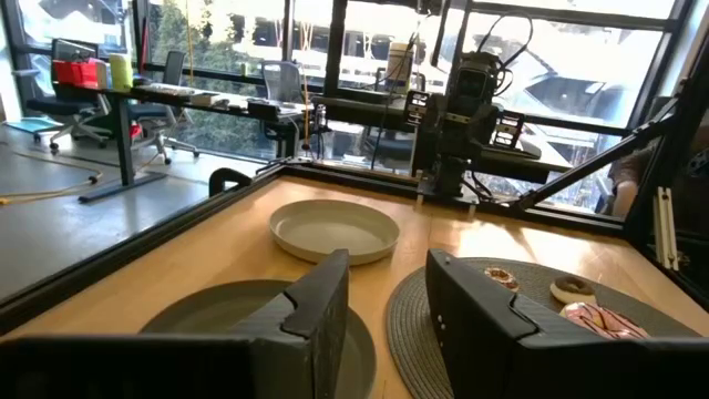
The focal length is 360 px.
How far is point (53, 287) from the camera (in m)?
0.337
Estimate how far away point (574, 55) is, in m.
2.670
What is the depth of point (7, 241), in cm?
203.2
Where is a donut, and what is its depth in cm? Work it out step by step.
Position in the image: (572, 292)
Edge pixels: (550, 289), (593, 289)
Apparent span = 593 - 550 = 43 px
Physical span ≈ 5.0 cm
Distance = focal length * physical span / apparent span = 360 * 5.0 / 43 = 41.9 cm
